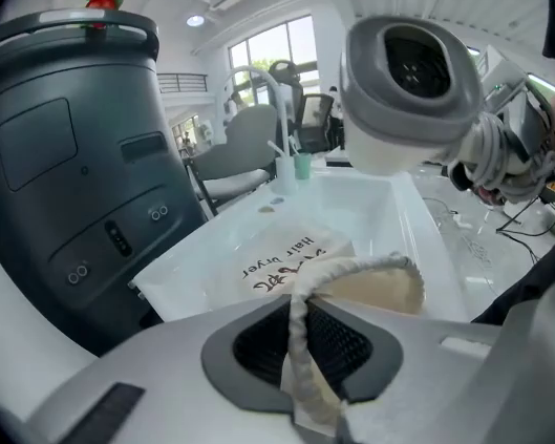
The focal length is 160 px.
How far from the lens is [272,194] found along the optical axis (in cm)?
49.3

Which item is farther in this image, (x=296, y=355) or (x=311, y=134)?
(x=311, y=134)

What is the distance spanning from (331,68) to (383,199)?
4.662 metres

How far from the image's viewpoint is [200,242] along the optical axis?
313 mm

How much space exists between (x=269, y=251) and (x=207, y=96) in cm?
742.8

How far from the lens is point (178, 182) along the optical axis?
0.416 meters

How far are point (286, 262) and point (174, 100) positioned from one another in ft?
23.099

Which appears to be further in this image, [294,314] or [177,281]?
[177,281]

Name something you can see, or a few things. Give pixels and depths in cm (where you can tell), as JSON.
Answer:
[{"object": "dryer", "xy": [409, 85]}, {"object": "dark bin", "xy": [69, 152]}, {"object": "bag", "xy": [284, 265], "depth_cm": 18.5}, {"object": "sink", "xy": [389, 206], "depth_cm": 39.9}]

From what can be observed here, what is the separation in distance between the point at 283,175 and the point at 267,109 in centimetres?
36.7

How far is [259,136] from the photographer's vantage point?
642mm

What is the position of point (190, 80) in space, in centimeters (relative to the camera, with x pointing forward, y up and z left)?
(431.0, 514.5, 341.8)

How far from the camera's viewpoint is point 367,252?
0.428m

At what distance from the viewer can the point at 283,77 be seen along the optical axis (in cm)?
86.5

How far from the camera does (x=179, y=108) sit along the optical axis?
457.8 cm

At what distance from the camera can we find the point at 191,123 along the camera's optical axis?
4.897m

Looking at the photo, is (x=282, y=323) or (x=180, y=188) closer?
(x=282, y=323)

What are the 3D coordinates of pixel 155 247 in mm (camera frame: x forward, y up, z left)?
(357, -66, 309)
